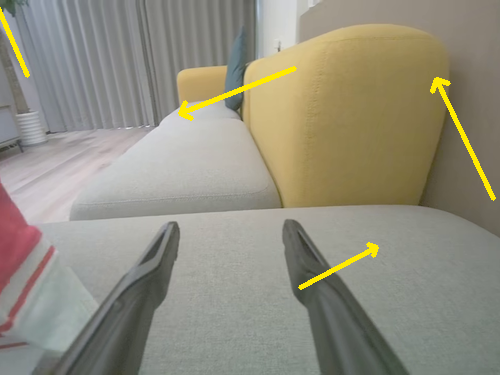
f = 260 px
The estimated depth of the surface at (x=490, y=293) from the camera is 1 ft.
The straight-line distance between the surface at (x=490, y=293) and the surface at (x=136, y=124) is 13 ft.
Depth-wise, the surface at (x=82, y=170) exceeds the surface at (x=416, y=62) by 5 ft.
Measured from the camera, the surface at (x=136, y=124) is 12 ft away.
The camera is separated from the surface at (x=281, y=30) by 7 ft.
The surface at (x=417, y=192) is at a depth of 2 ft.
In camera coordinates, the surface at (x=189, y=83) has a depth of 9 ft.
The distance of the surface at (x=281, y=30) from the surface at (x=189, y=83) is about 4 ft.
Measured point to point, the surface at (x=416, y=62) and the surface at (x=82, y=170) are 7 ft apart.
